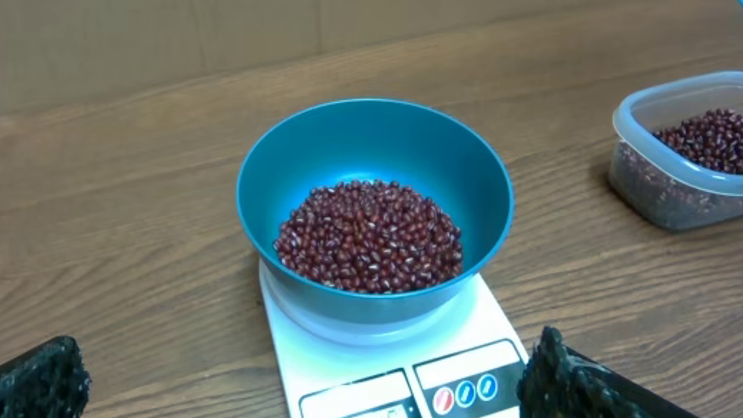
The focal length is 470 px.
Operator: Report the depth value at the blue bowl at column 358, row 139. Report lengths in centimeters.
Robot: Around 36.0 cm
Operator: Left or right: where is the blue bowl at column 358, row 139 relative to the jaws?
Robot: Right
Operator: Depth reading at the white scale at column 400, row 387? Report lengths in centimeters.
Robot: Around 28.2 cm
